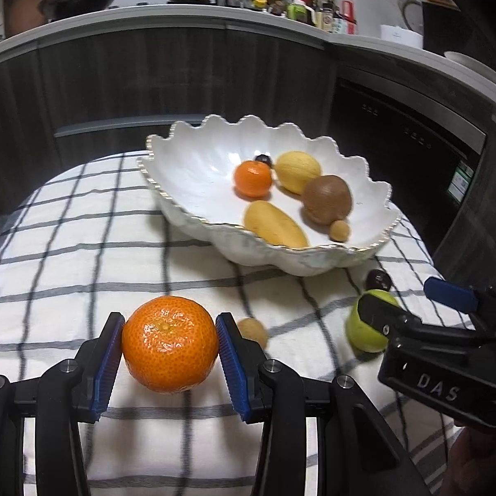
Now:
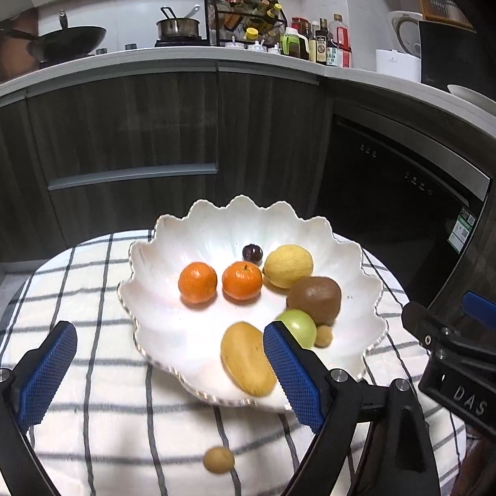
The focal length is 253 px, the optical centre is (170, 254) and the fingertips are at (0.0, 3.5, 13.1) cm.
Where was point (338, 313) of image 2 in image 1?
[350, 213]
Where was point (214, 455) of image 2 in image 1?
[246, 324]
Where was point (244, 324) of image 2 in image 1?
[265, 203]
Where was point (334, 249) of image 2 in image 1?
[341, 162]
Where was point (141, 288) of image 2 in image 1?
[159, 173]
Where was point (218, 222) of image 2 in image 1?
[229, 135]
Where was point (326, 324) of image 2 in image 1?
[341, 220]
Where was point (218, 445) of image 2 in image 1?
[249, 318]
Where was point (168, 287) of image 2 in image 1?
[183, 178]
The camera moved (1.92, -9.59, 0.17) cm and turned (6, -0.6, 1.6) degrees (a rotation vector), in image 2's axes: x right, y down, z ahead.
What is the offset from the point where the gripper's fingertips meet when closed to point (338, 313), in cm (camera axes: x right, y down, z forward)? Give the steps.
In image 1: (350, 213)
Lens distortion: too large to triangulate
Estimated depth: about 22.7 cm
Right of the camera: about 18.4 cm
Down from the camera: about 6.5 cm
Offset = (right, down, depth) - fingertips = (18.4, 6.5, 22.7) - (0.0, 3.5, 13.1) = (18.4, 3.0, 9.6) cm
Is that point where the fingertips would close? no
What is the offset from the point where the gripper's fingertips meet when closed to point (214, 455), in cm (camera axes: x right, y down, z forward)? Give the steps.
In image 1: (246, 324)
Lens distortion: too large to triangulate
Estimated depth: about 15.0 cm
Right of the camera: about 3.5 cm
Down from the camera: about 15.7 cm
Offset = (right, down, depth) - fingertips = (3.5, 15.7, 15.0) - (0.0, 3.5, 13.1) = (3.5, 12.2, 1.9) cm
Is that point where the fingertips would close? no
